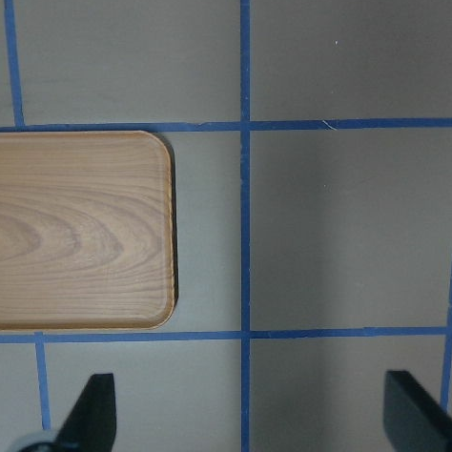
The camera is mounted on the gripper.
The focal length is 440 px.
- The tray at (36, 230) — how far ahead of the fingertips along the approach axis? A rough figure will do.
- approx. 34 centimetres
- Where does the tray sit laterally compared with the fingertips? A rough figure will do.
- 21 centimetres left
